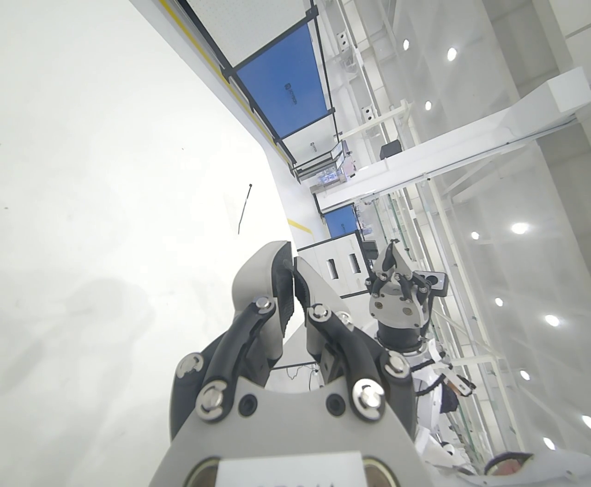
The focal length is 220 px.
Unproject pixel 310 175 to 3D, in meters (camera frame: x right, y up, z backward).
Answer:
(0.355, 1.512, -3.876)

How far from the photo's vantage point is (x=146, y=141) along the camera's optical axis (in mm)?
254

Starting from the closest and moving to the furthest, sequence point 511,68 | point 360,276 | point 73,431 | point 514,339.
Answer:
point 73,431
point 360,276
point 511,68
point 514,339

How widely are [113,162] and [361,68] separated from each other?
18.717 feet

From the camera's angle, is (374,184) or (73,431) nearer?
(73,431)

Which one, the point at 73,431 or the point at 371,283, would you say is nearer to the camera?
the point at 73,431

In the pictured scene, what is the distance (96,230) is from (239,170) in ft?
1.170

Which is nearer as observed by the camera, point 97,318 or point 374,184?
point 97,318

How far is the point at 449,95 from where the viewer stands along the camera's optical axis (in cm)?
319.3

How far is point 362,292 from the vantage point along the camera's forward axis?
1.052m

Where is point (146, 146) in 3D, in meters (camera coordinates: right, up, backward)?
(-0.177, 0.134, -0.252)

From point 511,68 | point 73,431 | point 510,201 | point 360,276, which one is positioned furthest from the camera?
point 510,201

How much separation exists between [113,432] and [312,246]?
109.7 cm

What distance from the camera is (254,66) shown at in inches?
74.69

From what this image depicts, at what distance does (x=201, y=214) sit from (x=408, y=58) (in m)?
5.471

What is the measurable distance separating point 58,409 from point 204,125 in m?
0.442

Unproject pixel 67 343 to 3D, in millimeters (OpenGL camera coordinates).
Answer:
(-153, -59, -138)

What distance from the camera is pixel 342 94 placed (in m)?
4.391

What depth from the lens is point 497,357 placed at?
146.05 inches

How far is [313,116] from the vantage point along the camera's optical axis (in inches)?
107.82

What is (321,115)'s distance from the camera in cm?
275.9

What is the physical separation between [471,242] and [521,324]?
1506 millimetres

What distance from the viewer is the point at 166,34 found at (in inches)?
50.15
